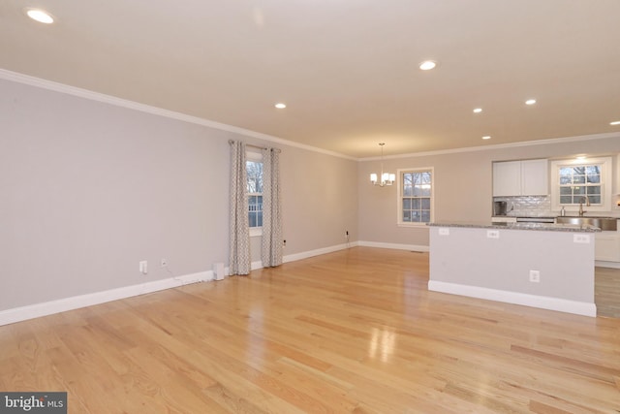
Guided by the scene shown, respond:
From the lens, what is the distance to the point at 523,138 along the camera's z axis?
609 centimetres

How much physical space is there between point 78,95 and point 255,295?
3.19 meters

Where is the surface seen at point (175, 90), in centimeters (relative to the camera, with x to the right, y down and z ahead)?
(-157, -136, 365)

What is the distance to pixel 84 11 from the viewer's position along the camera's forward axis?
215cm

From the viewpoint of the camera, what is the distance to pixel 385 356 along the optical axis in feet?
8.16

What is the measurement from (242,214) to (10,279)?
290 cm

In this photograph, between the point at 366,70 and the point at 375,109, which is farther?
the point at 375,109

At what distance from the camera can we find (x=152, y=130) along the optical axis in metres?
4.31

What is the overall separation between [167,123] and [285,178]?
2506 mm

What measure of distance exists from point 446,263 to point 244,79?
3.50 meters

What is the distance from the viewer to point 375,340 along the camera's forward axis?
2775 millimetres

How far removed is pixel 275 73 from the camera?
3141mm

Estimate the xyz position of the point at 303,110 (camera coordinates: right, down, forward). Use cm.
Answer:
(-9, -134, 433)

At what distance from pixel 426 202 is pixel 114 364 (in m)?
7.18

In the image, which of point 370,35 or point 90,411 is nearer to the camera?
point 90,411

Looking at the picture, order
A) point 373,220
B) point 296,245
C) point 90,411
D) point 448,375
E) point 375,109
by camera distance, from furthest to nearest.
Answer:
point 373,220 > point 296,245 > point 375,109 > point 448,375 > point 90,411

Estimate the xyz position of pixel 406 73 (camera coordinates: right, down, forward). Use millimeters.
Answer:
(961, -1333, 3117)

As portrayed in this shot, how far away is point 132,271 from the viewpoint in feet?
13.4

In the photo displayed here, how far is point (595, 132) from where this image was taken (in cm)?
560

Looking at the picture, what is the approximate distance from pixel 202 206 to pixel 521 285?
4509mm

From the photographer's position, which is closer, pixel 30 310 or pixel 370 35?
pixel 370 35

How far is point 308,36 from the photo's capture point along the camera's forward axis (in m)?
2.46

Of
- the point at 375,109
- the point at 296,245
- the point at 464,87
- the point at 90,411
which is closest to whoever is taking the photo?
the point at 90,411
